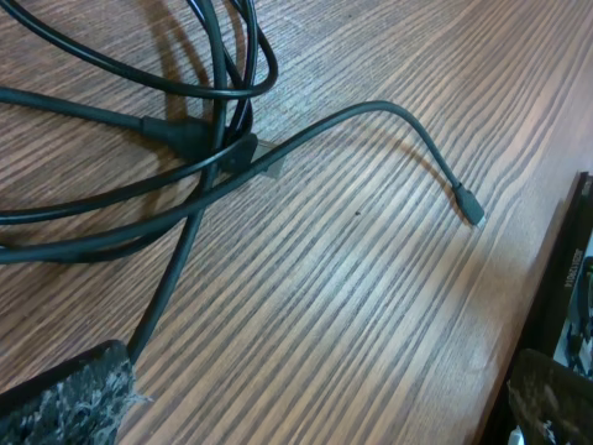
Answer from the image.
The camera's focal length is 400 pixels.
> I need to know which is nearer the camera, the spot at column 199, row 260 or the spot at column 48, row 283.
spot at column 48, row 283
> How far off is the spot at column 113, row 226 from whoever took this picture, in centimetres? Digits only.
13
> Please give distance of the spot at column 199, row 260 from the spot at column 48, row 283. In centimetres, please. Digits only.
4
> Range to the spot at column 557, row 142, in centimetres? Digits only.
36
> From the camera, how far is the spot at column 505, row 131, in centimetres? Digits only.
30
> From the camera, how far is the spot at column 513, row 173, in centimetres? Digits only.
30
